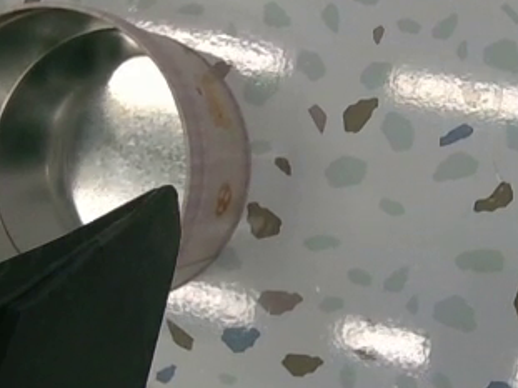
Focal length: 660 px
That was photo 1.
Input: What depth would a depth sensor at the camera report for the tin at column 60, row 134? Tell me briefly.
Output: Roughly 0.351 metres from the viewpoint.
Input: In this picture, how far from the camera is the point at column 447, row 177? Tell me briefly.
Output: Approximately 0.291 metres.
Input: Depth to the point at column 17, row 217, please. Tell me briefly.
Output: 0.345 metres from the camera.
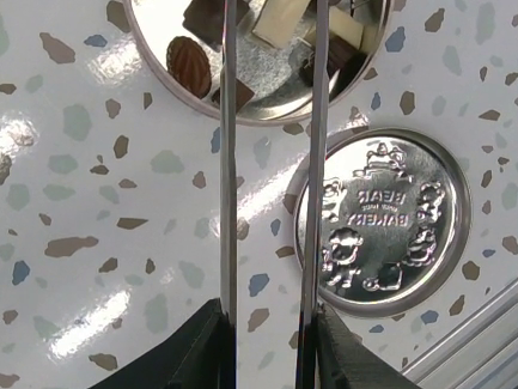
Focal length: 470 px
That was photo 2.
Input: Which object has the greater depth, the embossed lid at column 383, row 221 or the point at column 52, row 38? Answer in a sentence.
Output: The embossed lid at column 383, row 221 sits farther back.
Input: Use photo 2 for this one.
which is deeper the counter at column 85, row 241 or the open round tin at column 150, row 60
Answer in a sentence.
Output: The more distant is the counter.
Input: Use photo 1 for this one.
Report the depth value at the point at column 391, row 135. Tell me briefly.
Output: Estimated at 0.298 metres.
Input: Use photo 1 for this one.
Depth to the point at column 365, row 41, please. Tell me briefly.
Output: Somewhere near 0.300 metres.
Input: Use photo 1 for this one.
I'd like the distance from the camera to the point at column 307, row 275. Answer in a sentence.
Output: That's 0.314 metres.
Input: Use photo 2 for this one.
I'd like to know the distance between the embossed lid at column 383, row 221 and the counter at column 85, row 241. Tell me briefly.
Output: Roughly 0.202 metres in a straight line.
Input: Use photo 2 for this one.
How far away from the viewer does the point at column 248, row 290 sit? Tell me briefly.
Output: Close to 0.323 metres.
